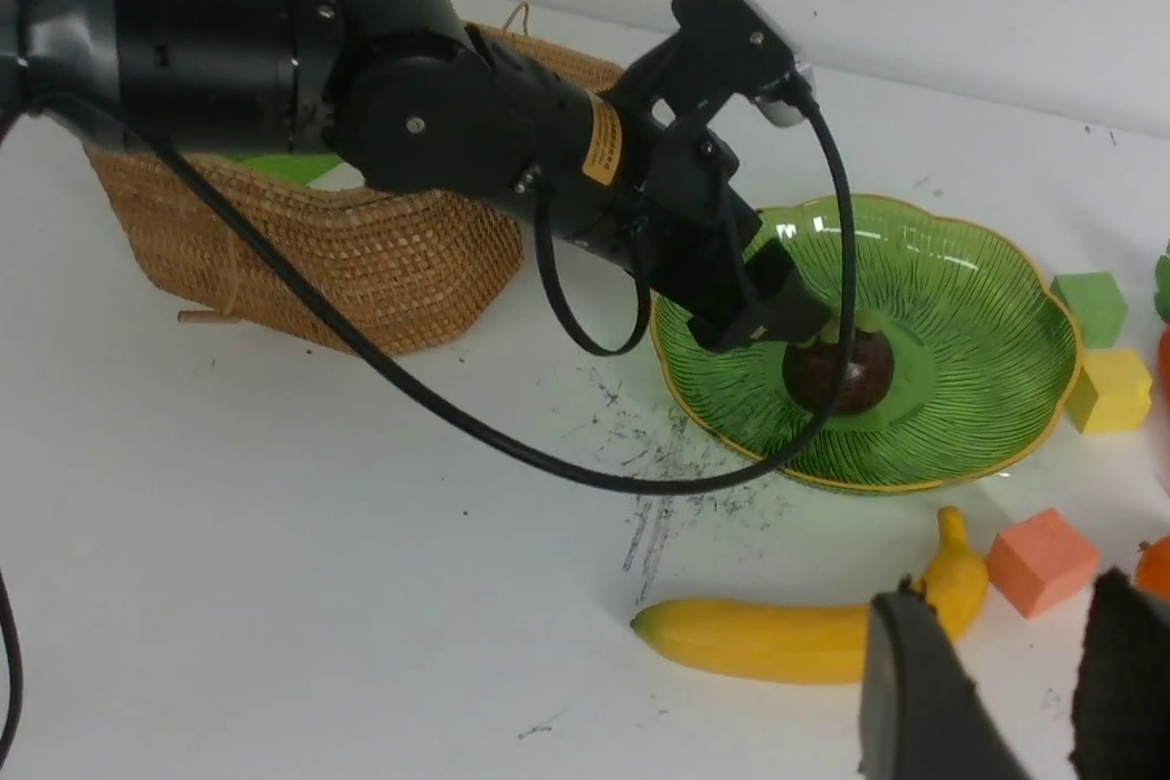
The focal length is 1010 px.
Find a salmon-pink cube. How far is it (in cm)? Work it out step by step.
Position in the image: (1041, 561)
Edges: (996, 587), (1083, 538)
Span in the image = √((1083 − 996)² + (587 − 538)²) = 100 px
Real span ≈ 4.8 cm
Depth = focal length × real span ÷ span in the image = 1010 × 4.8 ÷ 100 = 48.5 cm
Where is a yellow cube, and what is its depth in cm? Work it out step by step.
Position in the image: (1106, 404)
Edges: (1106, 350), (1111, 431)
Span in the image = √((1111 − 1106)² + (431 − 350)²) = 81 px
Real span ≈ 4.7 cm
Depth = focal length × real span ÷ span in the image = 1010 × 4.7 ÷ 81 = 58.6 cm
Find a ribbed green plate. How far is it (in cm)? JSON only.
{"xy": [982, 334], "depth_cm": 62.8}
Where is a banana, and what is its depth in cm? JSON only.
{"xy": [738, 639], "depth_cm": 48.1}
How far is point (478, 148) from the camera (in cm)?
35.0
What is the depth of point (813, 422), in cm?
51.1
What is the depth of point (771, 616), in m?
0.49
